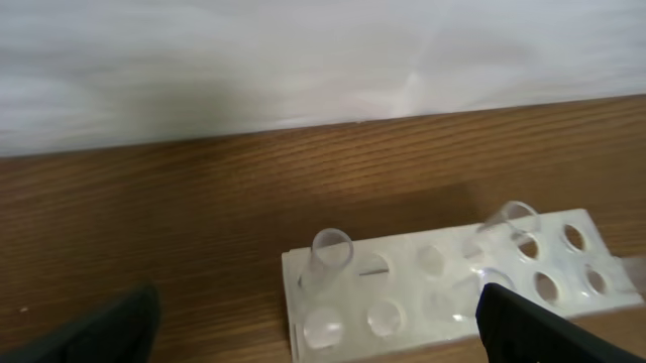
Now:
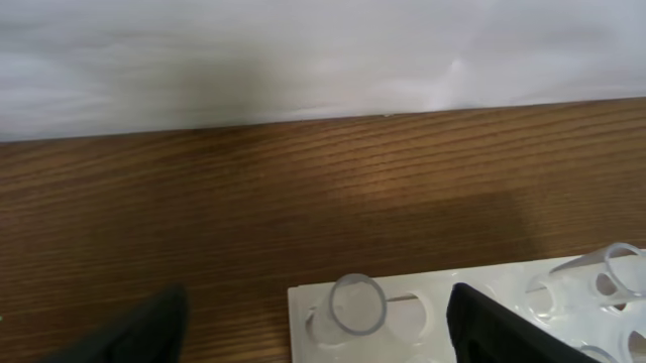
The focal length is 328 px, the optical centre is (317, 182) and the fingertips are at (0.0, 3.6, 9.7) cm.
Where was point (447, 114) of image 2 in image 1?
[411, 120]
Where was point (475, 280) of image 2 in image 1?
[425, 242]
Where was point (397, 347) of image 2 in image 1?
[367, 291]
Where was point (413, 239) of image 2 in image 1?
[385, 225]
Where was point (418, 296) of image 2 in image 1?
[382, 256]
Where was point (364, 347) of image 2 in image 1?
[343, 292]
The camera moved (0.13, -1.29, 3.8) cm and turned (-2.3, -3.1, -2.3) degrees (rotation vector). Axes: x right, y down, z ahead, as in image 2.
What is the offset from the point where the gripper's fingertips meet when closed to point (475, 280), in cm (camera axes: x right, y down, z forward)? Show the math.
Same point in image 1: (425, 242)
Lens distortion: small
Without the rotation = (425, 242) rotated by (2.3, 3.1, 2.3) degrees = (442, 234)
Disparity in y = 234 - 280 = -46 px
Pixels from centre = 234 - 182 = 52 px
Depth = (focal length · move down - pixels from centre · move ahead) / disparity = (328 · (-1.29) - 52 · 3.8) / (-46) = (-423.12 - 197.6) / (-46) = -620.72 / (-46) = 13.5 cm
Right of the camera = (x - centre x) · depth / focal length = (475 - 317) · 13.5 / 328 = 6.5 cm
Down from the camera = (y - centre y) · depth / focal length = (280 - 182) · 13.5 / 328 = 4.0 cm
Offset = (right, down, depth) - fingertips = (6.5, 4.0, 13.5) - (0.0, 3.6, 9.7) = (6.5, 0.4, 3.8) cm
Between the fingers? no
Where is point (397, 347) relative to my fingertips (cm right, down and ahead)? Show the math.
Same point in image 1: (367, 291)
Lens distortion: small
Without the rotation = (367, 291) rotated by (2.3, 3.1, 2.3) degrees = (380, 280)
Disparity in y = 280 - 347 = -67 px
Pixels from centre = 280 - 182 = 98 px
Depth = (focal length · move down - pixels from centre · move ahead) / disparity = (328 · (-1.29) - 98 · 3.8) / (-67) = (-423.12 - 372.4) / (-67) = -795.52 / (-67) = 11.9 cm
Right of the camera = (x - centre x) · depth / focal length = (397 - 317) · 11.9 / 328 = 2.9 cm
Down from the camera = (y - centre y) · depth / focal length = (347 - 182) · 11.9 / 328 = 6.0 cm
Offset = (right, down, depth) - fingertips = (2.9, 6.0, 11.9) - (0.0, 3.6, 9.7) = (2.9, 2.4, 2.2) cm
Between the fingers? no
